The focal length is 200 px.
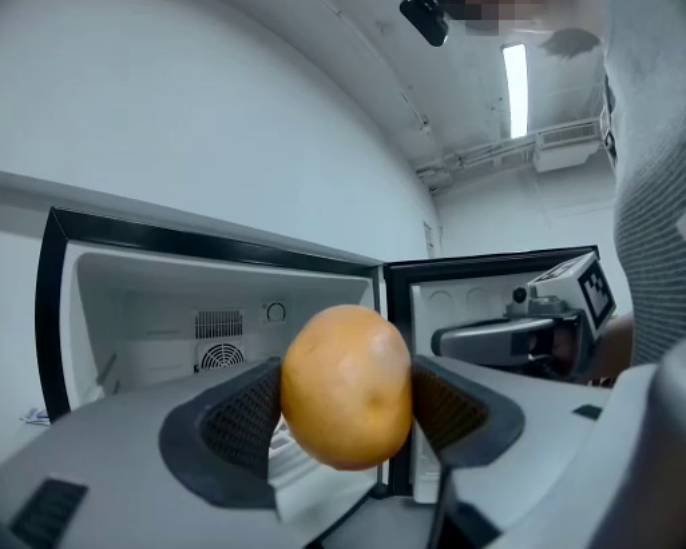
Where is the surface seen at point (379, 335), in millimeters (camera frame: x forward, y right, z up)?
(110, 20, -34)

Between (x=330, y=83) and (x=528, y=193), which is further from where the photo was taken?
(x=528, y=193)

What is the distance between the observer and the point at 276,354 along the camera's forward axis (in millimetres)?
419

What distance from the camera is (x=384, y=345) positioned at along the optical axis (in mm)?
107

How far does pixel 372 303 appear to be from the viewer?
35.1 centimetres

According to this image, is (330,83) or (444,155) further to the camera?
(444,155)

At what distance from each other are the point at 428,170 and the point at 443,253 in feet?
5.041

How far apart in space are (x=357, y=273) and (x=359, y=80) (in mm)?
2419

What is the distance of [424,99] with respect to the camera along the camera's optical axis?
1.889 m

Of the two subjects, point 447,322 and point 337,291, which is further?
point 337,291

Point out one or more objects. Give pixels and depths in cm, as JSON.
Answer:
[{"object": "round fan vent", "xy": [221, 353], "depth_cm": 33.0}]

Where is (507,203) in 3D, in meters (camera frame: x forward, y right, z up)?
(2.816, 2.906, 1.201)

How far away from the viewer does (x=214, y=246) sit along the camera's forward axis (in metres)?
0.158

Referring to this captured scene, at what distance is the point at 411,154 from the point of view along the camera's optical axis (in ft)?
8.996

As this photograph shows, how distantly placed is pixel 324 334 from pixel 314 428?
5.1 cm

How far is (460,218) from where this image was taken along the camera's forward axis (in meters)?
3.336

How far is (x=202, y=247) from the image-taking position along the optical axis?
0.150 m

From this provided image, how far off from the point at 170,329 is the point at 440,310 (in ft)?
1.451
